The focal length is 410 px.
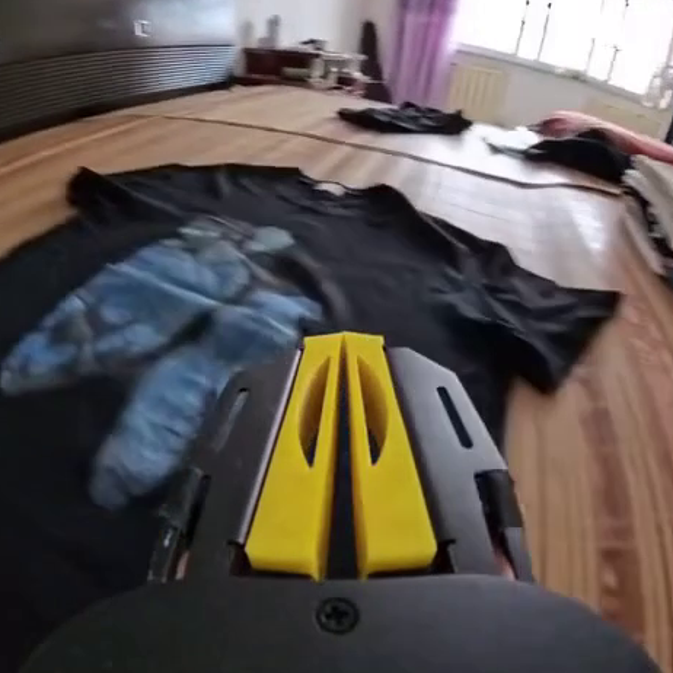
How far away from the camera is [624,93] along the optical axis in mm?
3402

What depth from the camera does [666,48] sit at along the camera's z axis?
2.927 metres

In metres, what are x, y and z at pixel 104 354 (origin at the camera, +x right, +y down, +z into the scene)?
(-0.261, 0.025, 0.423)

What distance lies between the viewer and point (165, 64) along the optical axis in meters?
1.756

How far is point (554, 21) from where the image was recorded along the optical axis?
3248mm

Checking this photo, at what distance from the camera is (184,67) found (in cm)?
188.2

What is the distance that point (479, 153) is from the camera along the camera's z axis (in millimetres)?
1341

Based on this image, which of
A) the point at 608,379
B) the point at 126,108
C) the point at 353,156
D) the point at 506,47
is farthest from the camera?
the point at 506,47

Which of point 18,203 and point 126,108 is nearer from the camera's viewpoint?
point 18,203

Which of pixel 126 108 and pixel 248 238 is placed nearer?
pixel 248 238

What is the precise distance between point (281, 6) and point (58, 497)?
340.5 cm

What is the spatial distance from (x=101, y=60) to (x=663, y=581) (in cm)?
229.2

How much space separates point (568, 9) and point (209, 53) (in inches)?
155.47

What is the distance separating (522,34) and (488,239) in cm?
439.1

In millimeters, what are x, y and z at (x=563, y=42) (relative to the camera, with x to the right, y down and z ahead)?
(2510, -3145, 3351)

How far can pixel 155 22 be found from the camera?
5.201ft

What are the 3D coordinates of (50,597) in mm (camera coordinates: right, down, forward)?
(-216, 206, 235)

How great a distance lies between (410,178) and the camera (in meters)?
1.020

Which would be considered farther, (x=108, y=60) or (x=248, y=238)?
(x=108, y=60)

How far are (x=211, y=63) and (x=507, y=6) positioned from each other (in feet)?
11.434

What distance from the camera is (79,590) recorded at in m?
0.248

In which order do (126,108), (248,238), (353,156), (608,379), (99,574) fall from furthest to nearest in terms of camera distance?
(126,108) → (353,156) → (248,238) → (608,379) → (99,574)

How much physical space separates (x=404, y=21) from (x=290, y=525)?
4764mm
